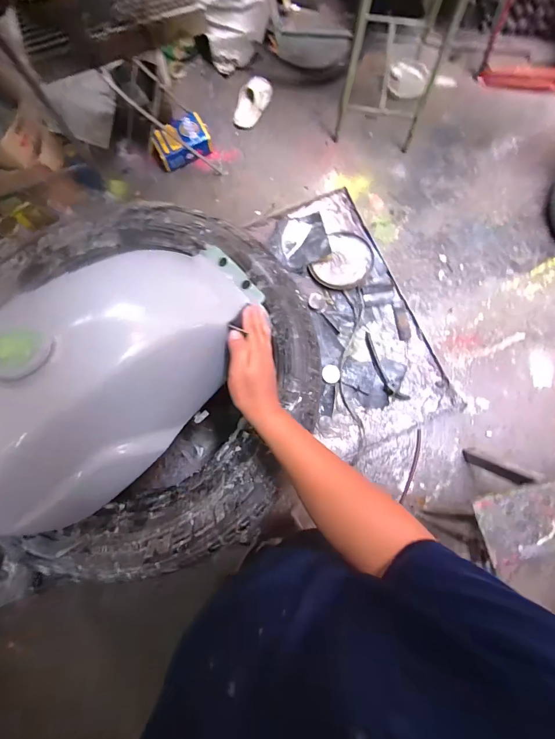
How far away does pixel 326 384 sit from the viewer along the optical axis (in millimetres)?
782

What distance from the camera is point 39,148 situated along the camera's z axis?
4.847 feet

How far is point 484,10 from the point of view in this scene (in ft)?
5.38

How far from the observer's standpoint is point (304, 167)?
5.676 ft

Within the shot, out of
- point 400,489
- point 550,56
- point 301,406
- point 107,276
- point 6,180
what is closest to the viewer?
point 107,276

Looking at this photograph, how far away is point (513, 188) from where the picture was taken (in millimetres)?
1672

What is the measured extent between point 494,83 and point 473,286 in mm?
1114

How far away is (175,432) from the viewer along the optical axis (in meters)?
0.55

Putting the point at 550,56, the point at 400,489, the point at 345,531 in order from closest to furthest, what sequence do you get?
1. the point at 345,531
2. the point at 400,489
3. the point at 550,56

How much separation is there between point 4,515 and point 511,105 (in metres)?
2.41

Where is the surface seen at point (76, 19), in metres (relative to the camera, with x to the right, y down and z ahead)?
(-0.594, -1.035, 1.030)

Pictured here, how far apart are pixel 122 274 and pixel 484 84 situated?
226.1cm

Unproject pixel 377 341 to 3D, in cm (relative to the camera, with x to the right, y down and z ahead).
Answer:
(22.9, -6.3, 79.9)

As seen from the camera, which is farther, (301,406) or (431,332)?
(431,332)

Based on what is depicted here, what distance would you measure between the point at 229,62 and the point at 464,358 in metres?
1.90

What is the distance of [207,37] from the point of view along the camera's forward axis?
68.77 inches

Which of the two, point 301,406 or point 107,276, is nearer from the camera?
point 107,276

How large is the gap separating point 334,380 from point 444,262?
45.93 inches

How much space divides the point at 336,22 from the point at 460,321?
169.2 centimetres

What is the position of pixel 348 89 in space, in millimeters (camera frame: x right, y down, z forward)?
(292, -1152, 1434)

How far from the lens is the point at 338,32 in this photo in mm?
1823

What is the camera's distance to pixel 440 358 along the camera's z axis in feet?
4.93

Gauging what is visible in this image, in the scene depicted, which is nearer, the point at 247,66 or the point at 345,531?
the point at 345,531
